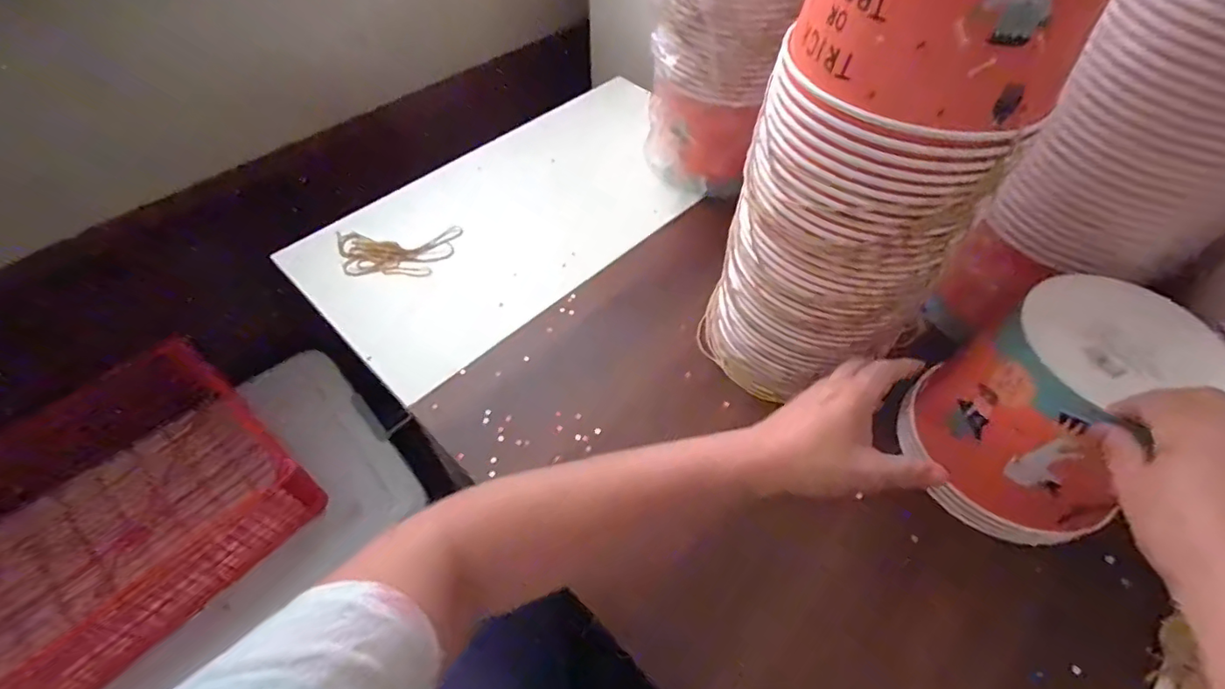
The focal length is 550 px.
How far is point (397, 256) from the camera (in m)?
0.62
